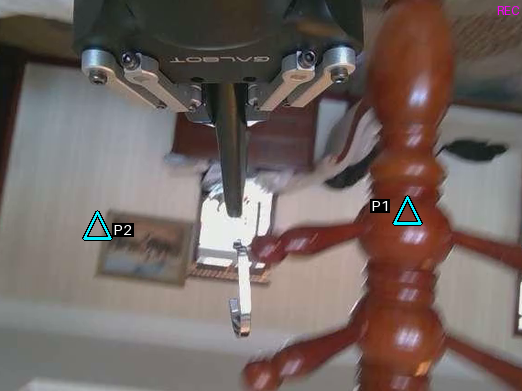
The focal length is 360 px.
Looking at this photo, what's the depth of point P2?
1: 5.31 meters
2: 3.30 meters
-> 2
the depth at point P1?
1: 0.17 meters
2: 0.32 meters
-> 2
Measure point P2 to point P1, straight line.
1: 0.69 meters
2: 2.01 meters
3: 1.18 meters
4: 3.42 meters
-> 4
